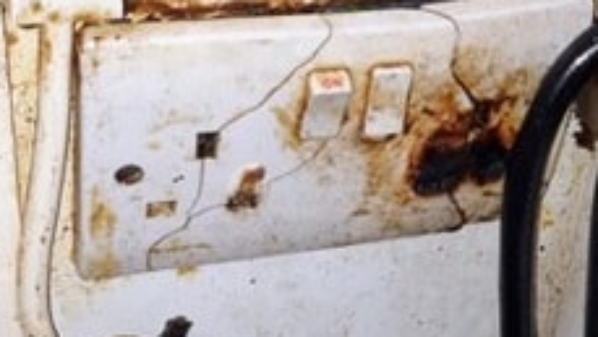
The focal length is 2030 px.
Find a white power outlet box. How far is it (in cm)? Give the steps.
Position in the image: (301, 126)
Endpoints: (77, 178), (588, 22)
Size in pixels = sqrt((588 - 77)^2 + (178 - 22)^2) = 534 px
Physical size: about 14.5 cm
Depth = focal length * physical size / size in pixels = 2030 * 14.5 / 534 = 55.1 cm
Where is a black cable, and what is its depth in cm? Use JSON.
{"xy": [520, 325], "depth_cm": 60.4}
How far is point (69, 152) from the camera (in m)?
0.53
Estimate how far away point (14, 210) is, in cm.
54.9
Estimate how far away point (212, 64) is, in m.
0.53
